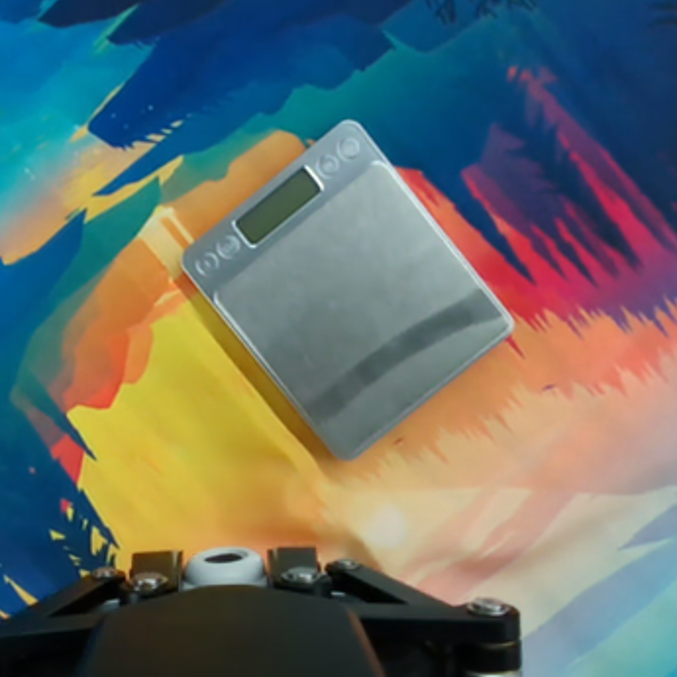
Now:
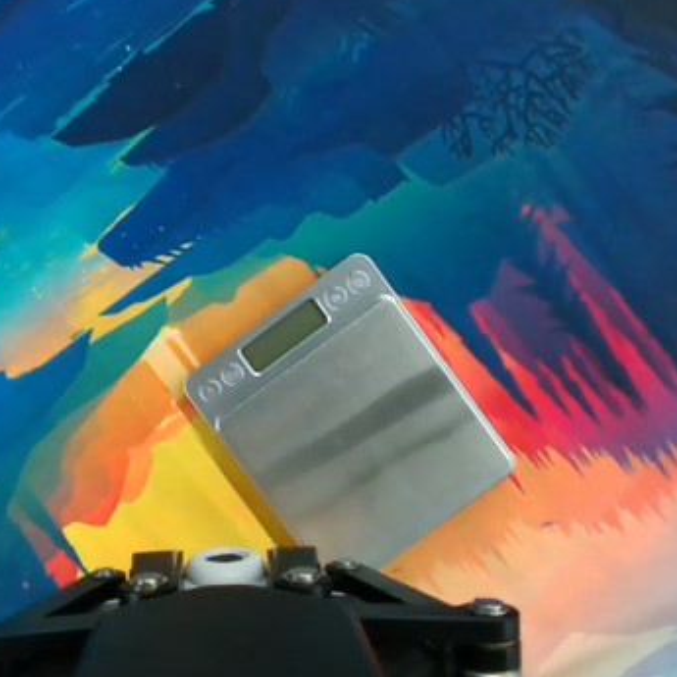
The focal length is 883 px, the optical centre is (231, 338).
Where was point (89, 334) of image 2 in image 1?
[83, 214]
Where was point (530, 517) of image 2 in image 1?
[531, 380]
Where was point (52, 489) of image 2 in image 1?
[53, 373]
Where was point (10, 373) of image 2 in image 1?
[7, 259]
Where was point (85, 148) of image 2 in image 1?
[70, 28]
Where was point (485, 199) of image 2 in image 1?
[471, 63]
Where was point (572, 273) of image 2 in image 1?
[561, 134]
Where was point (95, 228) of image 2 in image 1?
[84, 110]
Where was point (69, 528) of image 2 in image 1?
[73, 412]
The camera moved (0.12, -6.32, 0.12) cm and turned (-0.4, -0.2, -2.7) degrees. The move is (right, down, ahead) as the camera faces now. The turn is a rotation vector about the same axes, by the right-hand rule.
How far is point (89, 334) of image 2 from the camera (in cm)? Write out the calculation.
In image 1: (83, 214)
Lens distortion: small
With the camera's turn undone = (83, 214) rotated by (0.4, 0.2, 2.7) degrees = (92, 201)
Disparity in y = 201 - 334 = -133 px
Pixels from centre = 201 - 338 = -137 px
Depth = (focal length * move down - pixels from centre * move ahead) / disparity = (883 * (-6.32) - (-137) * 0.12) / (-133) = (-5580.56 - (-16.44)) / (-133) = -5564.12 / (-133) = 41.8 cm
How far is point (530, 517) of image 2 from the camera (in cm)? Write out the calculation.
In image 1: (531, 380)
Lens distortion: small
With the camera's turn undone = (531, 380) rotated by (0.4, 0.2, 2.7) degrees = (532, 388)
Disparity in y = 388 - 517 = -129 px
Pixels from centre = 388 - 338 = 50 px
Depth = (focal length * move down - pixels from centre * move ahead) / disparity = (883 * (-6.32) - 50 * 0.12) / (-129) = (-5580.56 - 6) / (-129) = -5586.56 / (-129) = 43.3 cm
